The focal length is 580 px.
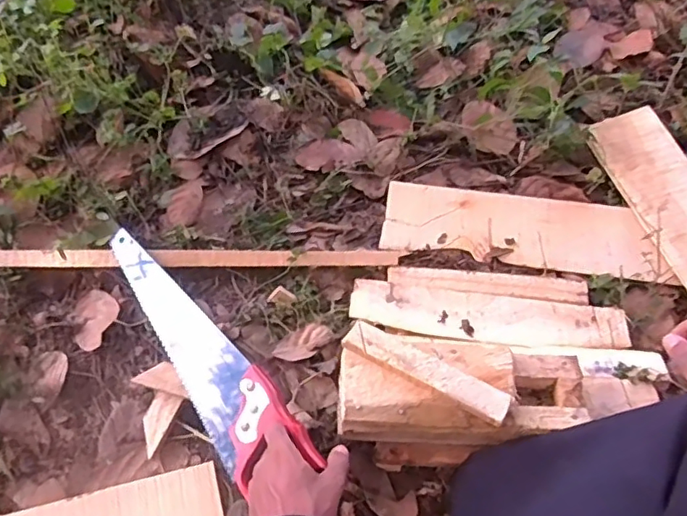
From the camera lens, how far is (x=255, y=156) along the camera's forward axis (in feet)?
2.89

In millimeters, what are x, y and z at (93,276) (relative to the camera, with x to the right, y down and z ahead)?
(-330, 24, 768)

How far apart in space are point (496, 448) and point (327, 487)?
8.59 inches

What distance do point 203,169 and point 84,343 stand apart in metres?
0.30

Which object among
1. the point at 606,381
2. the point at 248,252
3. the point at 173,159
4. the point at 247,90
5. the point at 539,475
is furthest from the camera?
the point at 247,90

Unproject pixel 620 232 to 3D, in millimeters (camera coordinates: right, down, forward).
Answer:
(384, -35, 807)

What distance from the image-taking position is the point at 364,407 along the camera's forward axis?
59.8 centimetres

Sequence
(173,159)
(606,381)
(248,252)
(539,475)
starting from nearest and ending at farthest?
(539,475) → (606,381) → (248,252) → (173,159)

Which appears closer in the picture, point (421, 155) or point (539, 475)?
point (539, 475)

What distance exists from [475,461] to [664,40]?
2.789 ft

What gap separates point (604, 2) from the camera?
1.14m

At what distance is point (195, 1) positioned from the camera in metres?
1.03

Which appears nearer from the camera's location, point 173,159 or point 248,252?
point 248,252

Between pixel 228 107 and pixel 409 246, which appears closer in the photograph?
pixel 409 246

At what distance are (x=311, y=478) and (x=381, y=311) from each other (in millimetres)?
269

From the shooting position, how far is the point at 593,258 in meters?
0.80

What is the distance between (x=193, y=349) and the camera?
2.159 ft

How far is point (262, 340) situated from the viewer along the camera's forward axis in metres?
0.72

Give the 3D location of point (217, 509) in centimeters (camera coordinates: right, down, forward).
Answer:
(-13.8, 27.4, 63.6)

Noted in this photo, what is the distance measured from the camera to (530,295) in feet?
2.51

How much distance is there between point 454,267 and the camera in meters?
0.80

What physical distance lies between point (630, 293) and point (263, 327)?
487 mm

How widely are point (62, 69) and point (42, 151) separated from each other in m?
0.18
